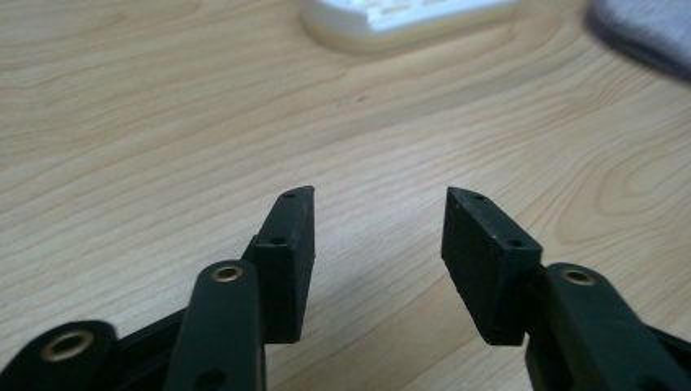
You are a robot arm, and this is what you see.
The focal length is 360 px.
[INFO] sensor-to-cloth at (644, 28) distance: 24 centimetres
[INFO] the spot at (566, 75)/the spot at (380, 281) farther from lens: The spot at (566, 75)
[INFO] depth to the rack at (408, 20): 21 centimetres
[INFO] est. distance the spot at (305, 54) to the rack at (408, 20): 7 centimetres
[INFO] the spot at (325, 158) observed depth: 16 centimetres
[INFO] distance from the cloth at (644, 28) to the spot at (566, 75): 8 centimetres
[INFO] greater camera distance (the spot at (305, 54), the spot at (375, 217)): The spot at (305, 54)
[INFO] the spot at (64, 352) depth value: 5 centimetres
